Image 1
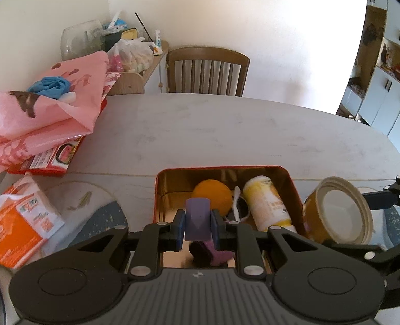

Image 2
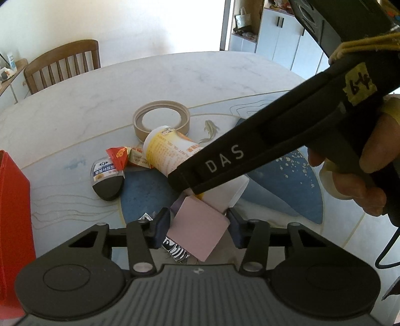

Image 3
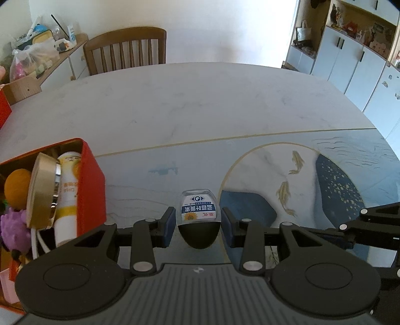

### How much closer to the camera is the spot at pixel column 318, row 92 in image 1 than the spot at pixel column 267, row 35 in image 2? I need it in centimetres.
75 centimeters

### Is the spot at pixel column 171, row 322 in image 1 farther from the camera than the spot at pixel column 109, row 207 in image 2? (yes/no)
No

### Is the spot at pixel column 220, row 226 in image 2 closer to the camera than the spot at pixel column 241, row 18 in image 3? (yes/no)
Yes

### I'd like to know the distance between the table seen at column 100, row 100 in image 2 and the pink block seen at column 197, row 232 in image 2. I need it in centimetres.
30 centimeters

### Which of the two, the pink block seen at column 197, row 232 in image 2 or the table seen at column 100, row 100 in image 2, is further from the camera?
The table

